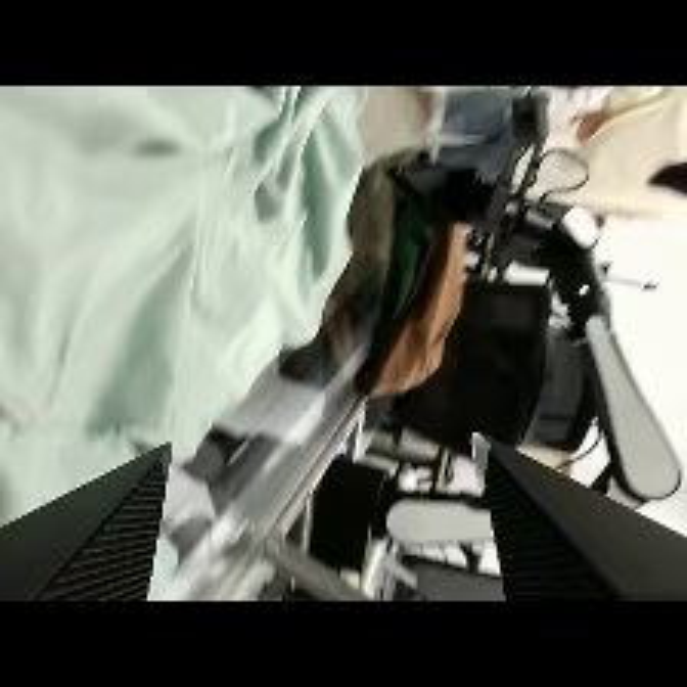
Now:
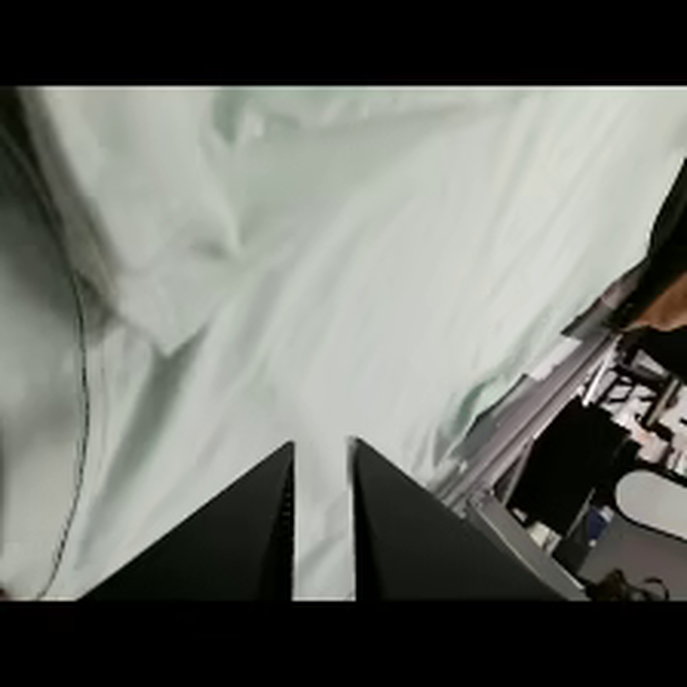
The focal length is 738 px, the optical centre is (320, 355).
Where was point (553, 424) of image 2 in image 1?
[325, 476]
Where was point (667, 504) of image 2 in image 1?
[428, 518]
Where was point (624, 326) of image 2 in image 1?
[368, 393]
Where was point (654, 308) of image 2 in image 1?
[387, 372]
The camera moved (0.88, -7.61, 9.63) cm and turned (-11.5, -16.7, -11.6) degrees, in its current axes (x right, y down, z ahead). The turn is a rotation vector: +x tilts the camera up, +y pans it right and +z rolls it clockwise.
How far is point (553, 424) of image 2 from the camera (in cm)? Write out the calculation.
Match in image 1: (325, 476)
Lens distortion: small
Corrected for the turn = (325, 476) rotated by (11.5, 16.7, 11.6) degrees = (534, 350)
Shift in y = 350 − 424 = -74 px
Pixels from centre = 350 − 355 = -5 px
Depth = (focal length × move down − pixels from centre × move ahead) / shift = (738 × (-7.61) − (-5) × 9.63) / (-74) = (-5616.18 − (-48.15)) / (-74) = -5568.03 / (-74) = 75.2 cm
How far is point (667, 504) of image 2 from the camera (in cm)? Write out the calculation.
Match in image 1: (428, 518)
Lens distortion: small
Corrected for the turn = (428, 518) rotated by (11.5, 16.7, 11.6) degrees = (634, 416)
Shift in y = 416 − 504 = -88 px
Pixels from centre = 416 − 355 = 61 px
Depth = (focal length × move down − pixels from centre × move ahead) / shift = (738 × (-7.61) − 61 × 9.63) / (-88) = (-5616.18 − 587.43) / (-88) = -6203.61 / (-88) = 70.5 cm
